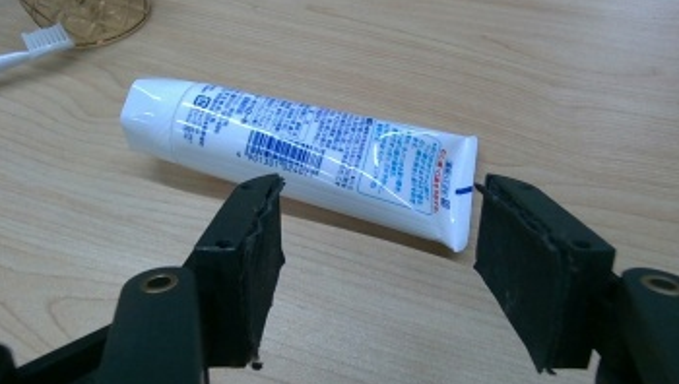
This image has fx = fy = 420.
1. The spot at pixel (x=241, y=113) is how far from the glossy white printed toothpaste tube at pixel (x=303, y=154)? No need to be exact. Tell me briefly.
The distance is about 32 mm.
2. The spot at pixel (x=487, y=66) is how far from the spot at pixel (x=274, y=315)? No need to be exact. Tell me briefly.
The distance is about 179 mm.
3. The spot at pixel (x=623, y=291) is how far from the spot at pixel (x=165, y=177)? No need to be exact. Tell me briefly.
The distance is about 189 mm.
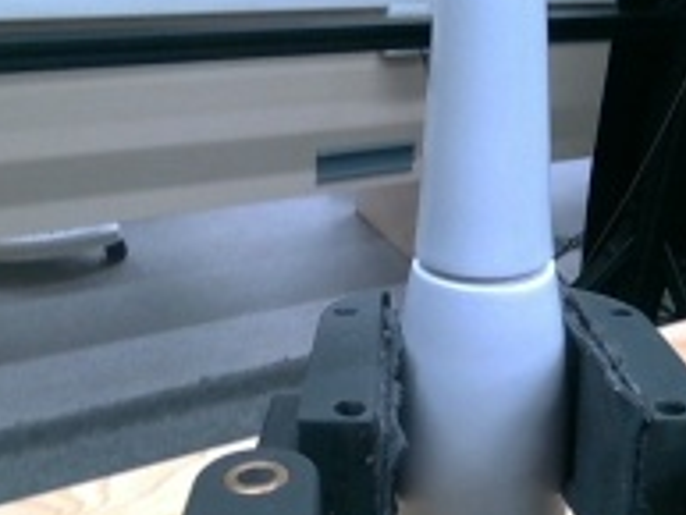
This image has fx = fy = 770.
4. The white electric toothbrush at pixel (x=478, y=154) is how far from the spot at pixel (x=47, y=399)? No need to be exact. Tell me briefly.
The distance is about 1429 mm.
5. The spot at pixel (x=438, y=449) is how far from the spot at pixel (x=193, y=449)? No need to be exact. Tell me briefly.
The distance is about 1254 mm.
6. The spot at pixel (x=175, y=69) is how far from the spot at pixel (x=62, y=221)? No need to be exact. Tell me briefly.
The distance is about 316 mm.
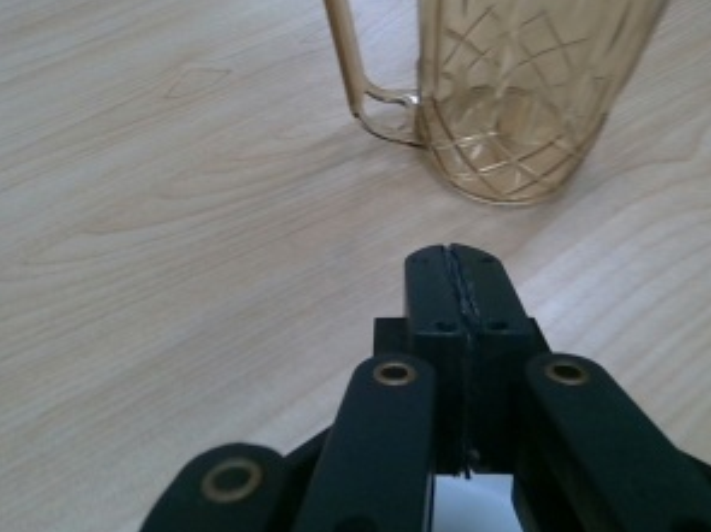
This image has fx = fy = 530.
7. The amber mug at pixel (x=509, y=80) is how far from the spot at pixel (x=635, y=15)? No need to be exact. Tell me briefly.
The distance is about 38 mm.
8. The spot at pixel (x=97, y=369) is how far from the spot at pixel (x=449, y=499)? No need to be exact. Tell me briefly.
The distance is about 121 mm.
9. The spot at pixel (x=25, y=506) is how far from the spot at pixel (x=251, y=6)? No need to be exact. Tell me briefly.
The distance is about 237 mm.
